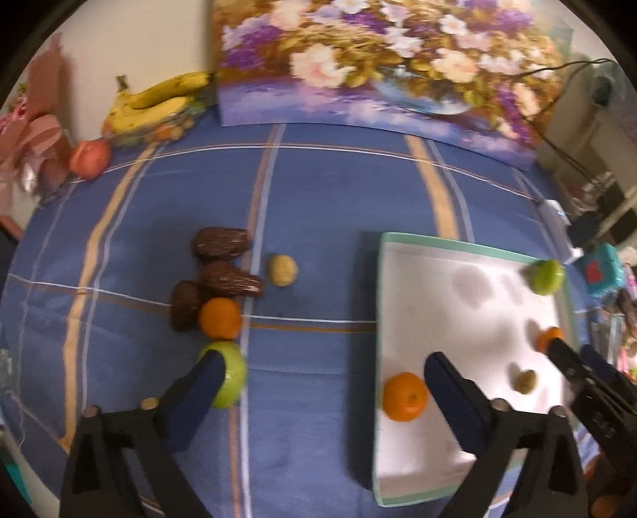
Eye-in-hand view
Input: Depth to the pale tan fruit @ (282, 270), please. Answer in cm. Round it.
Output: 20 cm
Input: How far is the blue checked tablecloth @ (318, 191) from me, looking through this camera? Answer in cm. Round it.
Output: 25 cm
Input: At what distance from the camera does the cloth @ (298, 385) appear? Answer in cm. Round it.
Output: 18 cm
